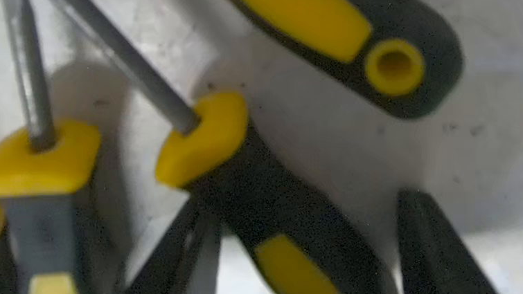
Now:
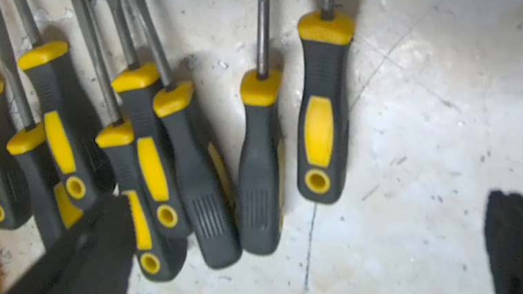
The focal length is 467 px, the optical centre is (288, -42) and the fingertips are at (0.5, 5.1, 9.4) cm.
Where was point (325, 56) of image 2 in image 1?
[42, 214]
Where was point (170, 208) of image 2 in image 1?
out of view
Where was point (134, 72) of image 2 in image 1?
out of view
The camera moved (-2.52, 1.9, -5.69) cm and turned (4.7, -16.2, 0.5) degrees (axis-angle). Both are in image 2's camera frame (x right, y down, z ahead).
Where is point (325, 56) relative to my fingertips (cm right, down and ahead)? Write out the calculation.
Same point in image 1: (42, 214)
Lens distortion: small
Corrected for the turn = (42, 214) rotated by (-4.7, 16.2, -0.5) degrees = (187, 239)
Parallax in y = 239 - 56 = 183 px
Pixels from centre = 239 - (-42) = 281 px
Depth = (focal length × move down - pixels from centre × move ahead) / parallax = (467 × 1.9 - 281 × (-5.69)) / 183 = (887.3 - (-1598.89)) / 183 = 2486.19 / 183 = 13.6 cm
Right of the camera ≈ 1.1 cm
Down from the camera ≈ 2.7 cm
Offset = (right, down, depth) - fingertips = (1.1, 2.7, 13.6) - (0.5, 5.1, 9.4) = (0.6, -2.4, 4.2) cm
Between the fingers? no
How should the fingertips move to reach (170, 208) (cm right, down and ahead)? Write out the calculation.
Same point in image 1: out of view, so can't triangulate
Depth by eye ≈ 16.7 cm
Right of the camera ≈ -4.2 cm
Down from the camera ≈ 8.4 cm
Offset = (right, down, depth) - fingertips = (-4.2, 8.4, 16.7) - (0.5, 5.1, 9.4) = (-4.7, 3.3, 7.3) cm
Between the fingers? no
